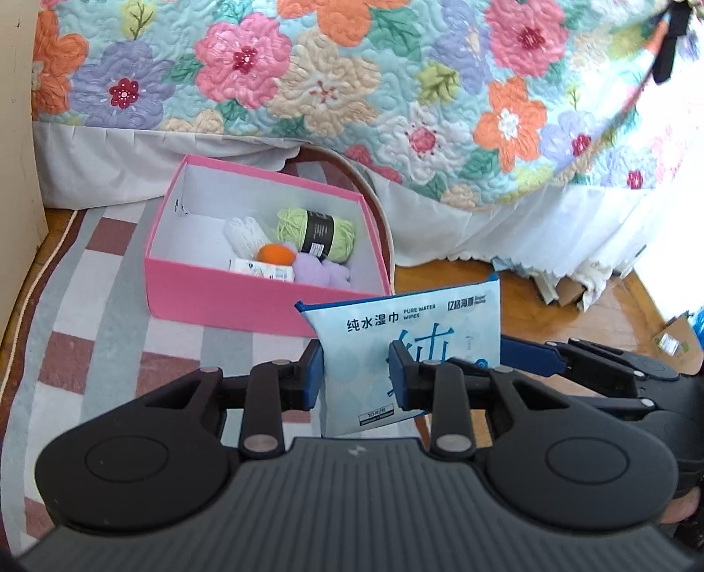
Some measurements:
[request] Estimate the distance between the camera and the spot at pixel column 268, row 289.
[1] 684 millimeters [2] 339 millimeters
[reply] [2] 339 millimeters
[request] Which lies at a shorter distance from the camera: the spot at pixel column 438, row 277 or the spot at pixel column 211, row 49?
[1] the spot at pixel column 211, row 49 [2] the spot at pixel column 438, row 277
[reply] [1] the spot at pixel column 211, row 49
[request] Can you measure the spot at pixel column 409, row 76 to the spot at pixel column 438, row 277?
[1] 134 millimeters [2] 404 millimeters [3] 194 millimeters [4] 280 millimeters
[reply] [2] 404 millimeters
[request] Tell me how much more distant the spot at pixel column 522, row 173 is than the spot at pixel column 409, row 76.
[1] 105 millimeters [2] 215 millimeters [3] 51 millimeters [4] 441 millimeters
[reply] [1] 105 millimeters
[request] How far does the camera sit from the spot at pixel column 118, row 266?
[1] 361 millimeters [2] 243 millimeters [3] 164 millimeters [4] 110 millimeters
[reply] [1] 361 millimeters
